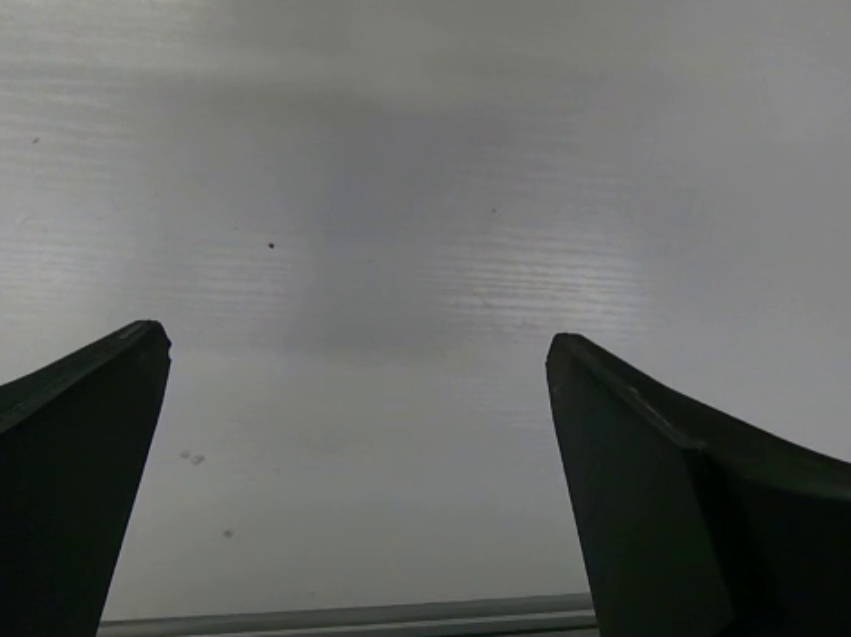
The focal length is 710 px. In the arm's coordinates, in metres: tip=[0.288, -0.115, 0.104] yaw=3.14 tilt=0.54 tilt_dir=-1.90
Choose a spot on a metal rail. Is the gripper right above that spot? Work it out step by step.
Metal rail: pixel (477, 630)
Going straight down, the gripper lands at: (312, 215)
Offset right in the picture ≈ 0.069 m
Offset up in the picture ≈ -0.205 m
Picture right, in the arm's axes = (cos(yaw), sin(yaw)) = (cos(3.14), sin(3.14)) = (-1.000, 0.002)
Picture up, in the arm's axes = (-sin(yaw), cos(yaw)) = (-0.002, -1.000)
Move = offset right · picture right + offset up · picture up = 0.069 · (-1.000, 0.002) + (-0.205) · (-0.002, -1.000) = (-0.069, 0.205) m
Target = tip + move = (0.288, -0.115) + (-0.069, 0.205) = (0.219, 0.090) m
Distance to move = √((-0.069)² + 0.205²) = 0.216 m
Lined up (within 0.02 m)? 0.216 ≥ 0.02, so no
